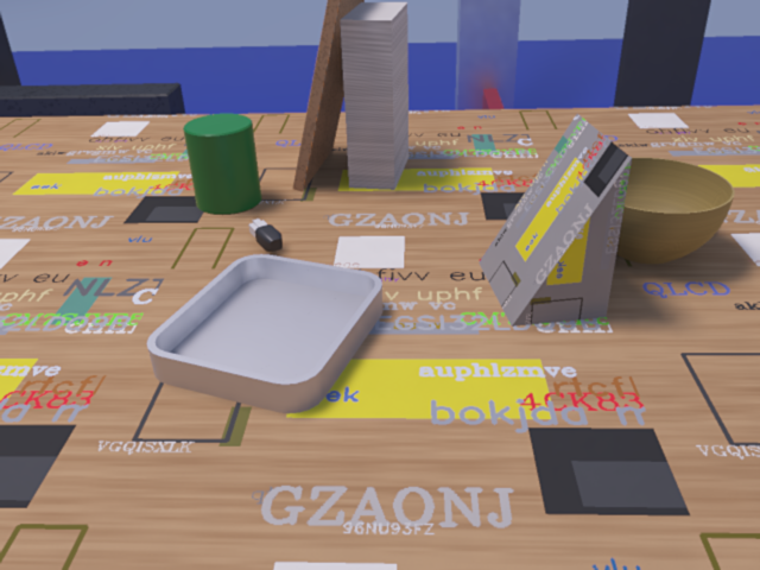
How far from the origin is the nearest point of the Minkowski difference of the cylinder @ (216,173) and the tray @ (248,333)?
10.8 centimeters
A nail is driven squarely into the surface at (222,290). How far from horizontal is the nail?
0°
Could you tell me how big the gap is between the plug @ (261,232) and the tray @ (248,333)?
3.3 centimeters
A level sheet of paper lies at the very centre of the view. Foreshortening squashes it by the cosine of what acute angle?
59°
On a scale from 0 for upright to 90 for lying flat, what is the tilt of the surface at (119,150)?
90°
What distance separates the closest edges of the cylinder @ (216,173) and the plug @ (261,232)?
4.2 centimeters
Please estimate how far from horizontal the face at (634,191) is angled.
66°
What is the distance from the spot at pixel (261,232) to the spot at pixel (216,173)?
7.4 centimeters
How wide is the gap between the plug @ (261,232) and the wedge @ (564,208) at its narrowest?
13.8 centimeters
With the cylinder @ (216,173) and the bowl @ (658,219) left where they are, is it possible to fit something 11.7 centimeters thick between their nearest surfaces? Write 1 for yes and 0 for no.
1
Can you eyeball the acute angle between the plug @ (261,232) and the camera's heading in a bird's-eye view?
30°
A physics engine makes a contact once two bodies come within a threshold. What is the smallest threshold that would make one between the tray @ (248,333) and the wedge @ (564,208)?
7.2 centimeters
